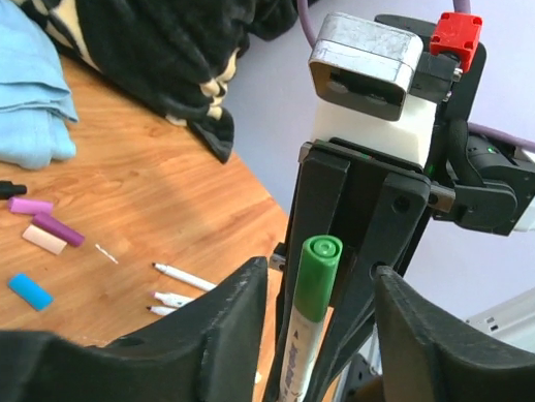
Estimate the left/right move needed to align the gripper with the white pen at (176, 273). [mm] Just about 155 millimetres left.
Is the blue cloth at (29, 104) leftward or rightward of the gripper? That's left.
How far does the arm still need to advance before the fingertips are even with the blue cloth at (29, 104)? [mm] Something like 230 millimetres.
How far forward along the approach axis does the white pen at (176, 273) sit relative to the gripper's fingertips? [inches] Roughly 5.7 inches ahead of the tips.
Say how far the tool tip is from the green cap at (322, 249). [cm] 3.0 centimetres, roughly.
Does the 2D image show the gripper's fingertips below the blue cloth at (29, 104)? Yes.
